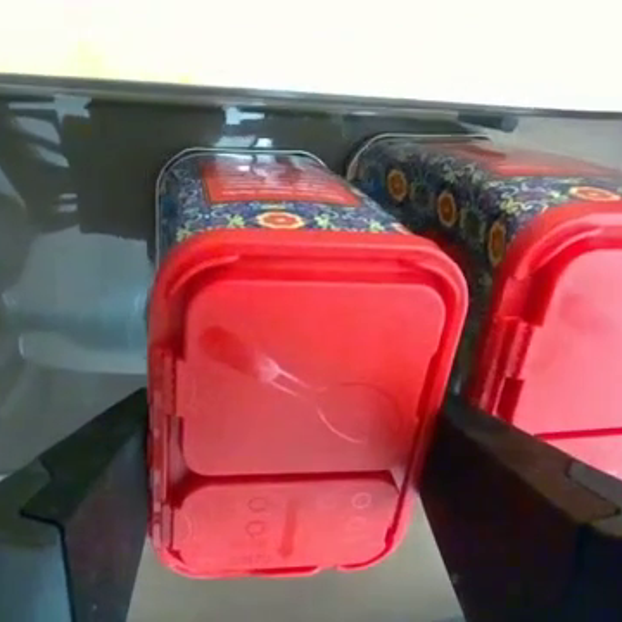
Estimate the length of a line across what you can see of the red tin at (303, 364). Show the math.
Real size: about 4.5 cm
Edge pixels: (149, 364), (450, 364)
Apparent size = 450 - 149 = 301 px
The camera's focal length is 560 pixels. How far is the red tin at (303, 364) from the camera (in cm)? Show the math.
Distance from the camera = focal length * real size / apparent size = 560 * 4.5 / 301 = 8.4 cm
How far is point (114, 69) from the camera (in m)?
0.142
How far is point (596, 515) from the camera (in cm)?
6.0
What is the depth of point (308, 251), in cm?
7.7
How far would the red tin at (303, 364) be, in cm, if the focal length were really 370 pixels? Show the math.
Distance from the camera = focal length * real size / apparent size = 370 * 4.5 / 301 = 5.5 cm
